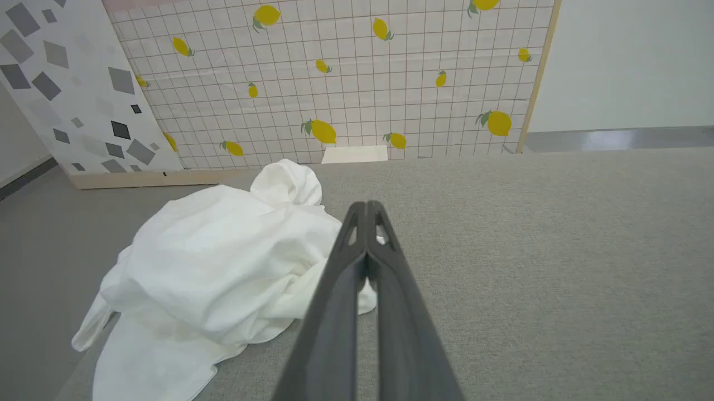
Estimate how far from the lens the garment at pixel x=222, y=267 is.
180 millimeters.
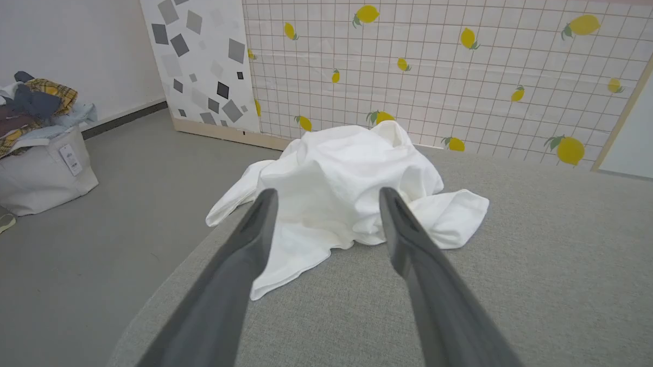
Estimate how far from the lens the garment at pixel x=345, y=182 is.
243 millimeters.
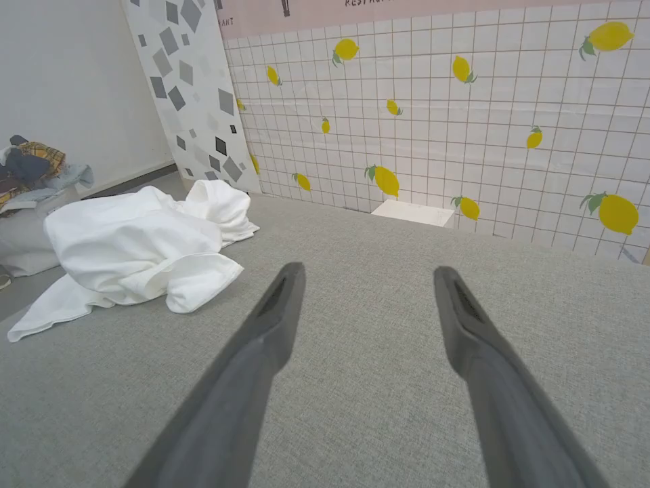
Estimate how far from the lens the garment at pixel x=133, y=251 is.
339 millimeters.
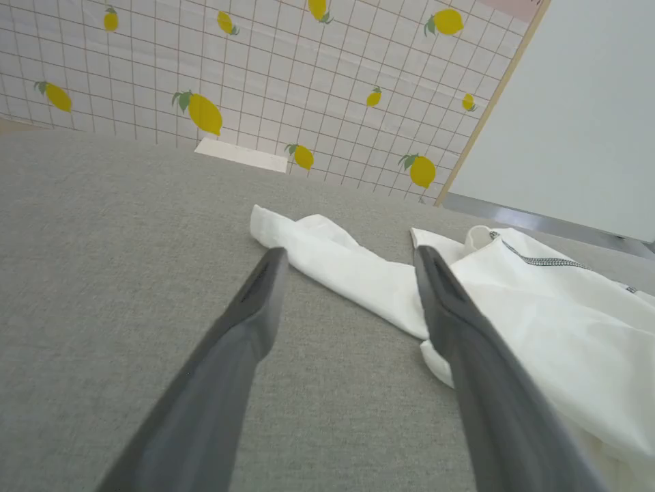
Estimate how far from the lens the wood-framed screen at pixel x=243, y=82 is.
775 millimeters.
